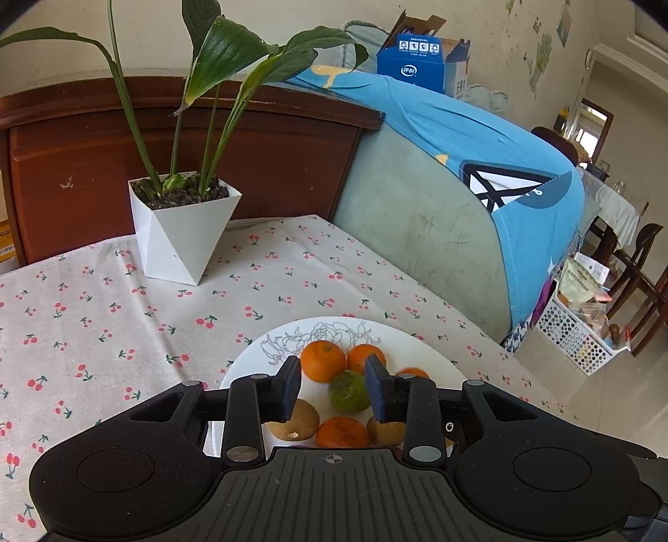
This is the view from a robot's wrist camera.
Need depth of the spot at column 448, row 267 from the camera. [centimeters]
38.6 cm
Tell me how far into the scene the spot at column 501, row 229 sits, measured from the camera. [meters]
0.319 m
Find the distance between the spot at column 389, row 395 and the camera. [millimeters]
103 mm
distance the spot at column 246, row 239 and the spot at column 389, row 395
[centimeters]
29.3 cm
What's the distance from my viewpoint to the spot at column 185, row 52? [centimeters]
45.0 cm
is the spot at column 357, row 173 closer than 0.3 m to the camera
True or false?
false
